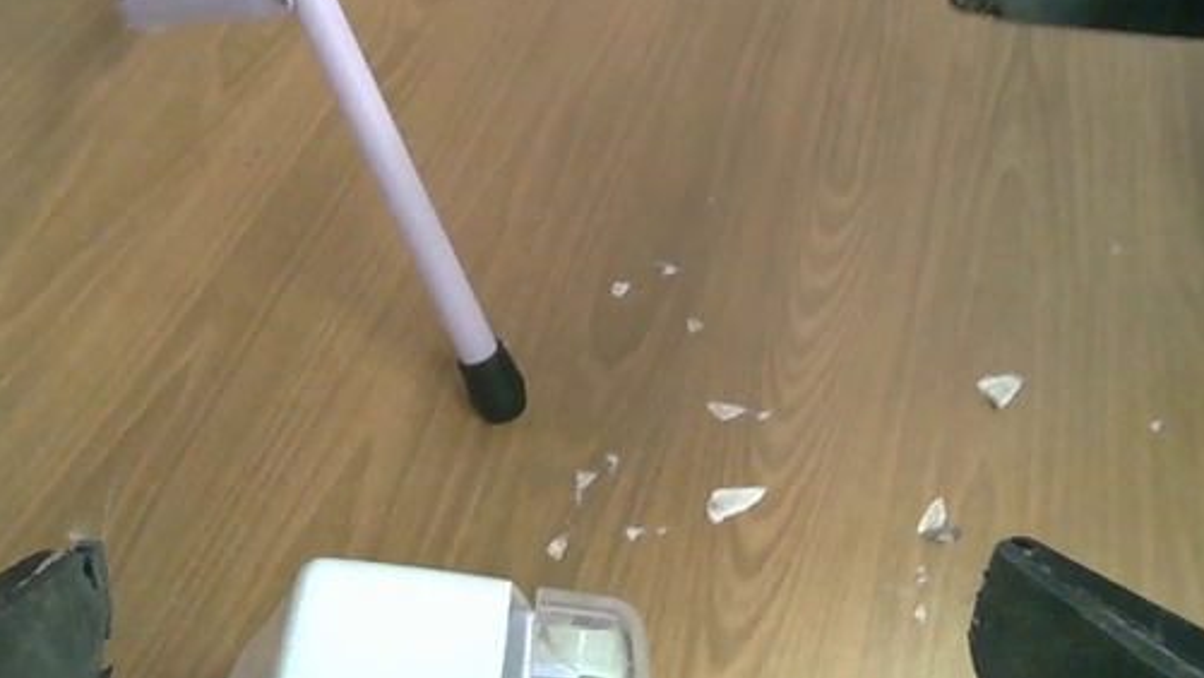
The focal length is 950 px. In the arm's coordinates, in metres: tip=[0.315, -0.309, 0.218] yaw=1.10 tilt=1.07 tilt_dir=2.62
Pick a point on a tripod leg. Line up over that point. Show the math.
Tripod leg: pixel (496, 388)
Where the gripper would land: (527, 631)
Offset right in the image ≈ 0.004 m
Offset up in the image ≈ 0.123 m
Image right, in the arm's axes = (cos(yaw), sin(yaw)) = (cos(1.10), sin(1.10)) = (0.454, 0.891)
Image up, in the arm's axes = (-sin(yaw), cos(yaw)) = (-0.891, 0.454)
Move = offset right × image right + offset up × image up = 0.004 × (0.454, 0.891) + 0.123 × (-0.891, 0.454) = (-0.108, 0.059) m
Target = tip + move = (0.315, -0.309) + (-0.108, 0.059) = (0.207, -0.250) m
Distance to move = √((-0.108)² + 0.059²) = 0.123 m
Lined up before the move (within 0.02 m)? 0.123 ≥ 0.02, so no
